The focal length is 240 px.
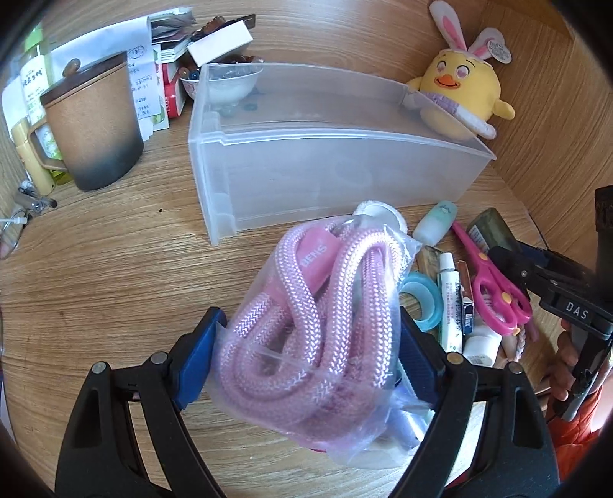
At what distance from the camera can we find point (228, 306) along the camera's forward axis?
126 millimetres

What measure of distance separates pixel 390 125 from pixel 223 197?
281 mm

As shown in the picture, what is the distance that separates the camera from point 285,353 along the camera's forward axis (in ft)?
0.282

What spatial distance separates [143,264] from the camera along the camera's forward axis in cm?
12.8

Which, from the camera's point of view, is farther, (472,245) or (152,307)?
(472,245)

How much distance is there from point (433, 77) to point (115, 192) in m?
0.472

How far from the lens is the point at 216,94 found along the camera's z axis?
0.631ft

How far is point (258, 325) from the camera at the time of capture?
0.094 metres

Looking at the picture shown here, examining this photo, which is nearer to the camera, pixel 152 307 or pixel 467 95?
pixel 152 307

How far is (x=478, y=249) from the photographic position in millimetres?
159

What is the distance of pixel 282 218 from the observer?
0.518 ft

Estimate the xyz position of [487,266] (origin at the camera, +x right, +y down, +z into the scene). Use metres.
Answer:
(0.140, 0.015, 0.141)

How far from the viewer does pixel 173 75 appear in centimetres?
18.1

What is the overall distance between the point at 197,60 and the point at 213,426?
330 mm

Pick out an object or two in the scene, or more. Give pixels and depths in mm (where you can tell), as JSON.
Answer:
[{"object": "lidded mug", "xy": [92, 123]}, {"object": "plastic bin", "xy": [326, 169], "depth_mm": 128}, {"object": "bagged rope", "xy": [314, 291]}, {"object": "plush chick", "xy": [460, 92], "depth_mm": 247}]

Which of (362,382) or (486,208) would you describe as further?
(486,208)

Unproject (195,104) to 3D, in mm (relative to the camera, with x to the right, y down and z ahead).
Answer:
(-61, -79, 102)

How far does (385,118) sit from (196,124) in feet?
0.915
